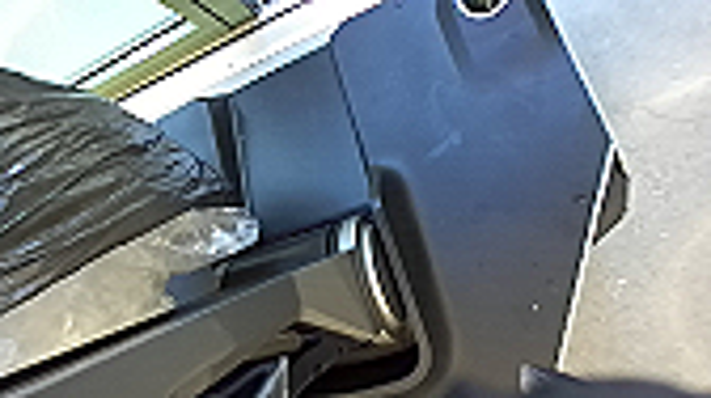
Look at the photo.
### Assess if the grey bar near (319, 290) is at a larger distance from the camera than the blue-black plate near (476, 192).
No.

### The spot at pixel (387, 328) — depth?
It's 357 mm away.

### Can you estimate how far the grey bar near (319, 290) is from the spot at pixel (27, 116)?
About 227 mm.

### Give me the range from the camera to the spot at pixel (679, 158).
Estimated at 571 mm.

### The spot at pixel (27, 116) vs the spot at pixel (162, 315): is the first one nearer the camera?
No.

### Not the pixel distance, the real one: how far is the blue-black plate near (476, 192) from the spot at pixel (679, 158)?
Best guess: 406 mm.

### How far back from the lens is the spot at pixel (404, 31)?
The spot at pixel (404, 31) sits about 434 mm away.

